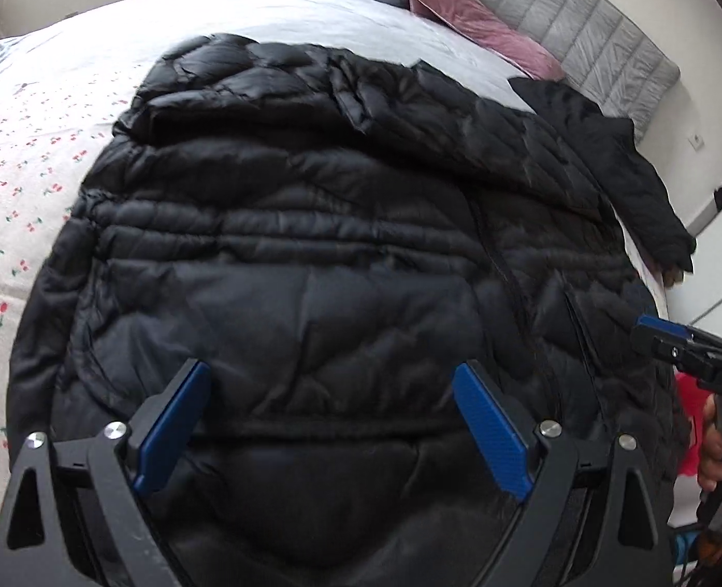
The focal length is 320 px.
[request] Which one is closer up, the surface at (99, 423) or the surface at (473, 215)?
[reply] The nearer one is the surface at (99, 423).
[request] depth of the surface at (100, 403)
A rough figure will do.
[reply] 10 centimeters, roughly.
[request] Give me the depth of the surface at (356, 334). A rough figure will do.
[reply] Somewhere near 14 centimeters.
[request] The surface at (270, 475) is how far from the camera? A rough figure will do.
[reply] I'd say 11 centimeters.
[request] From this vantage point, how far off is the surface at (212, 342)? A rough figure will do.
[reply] The depth is 13 centimeters.
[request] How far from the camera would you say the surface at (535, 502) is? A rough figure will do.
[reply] Close to 5 centimeters.
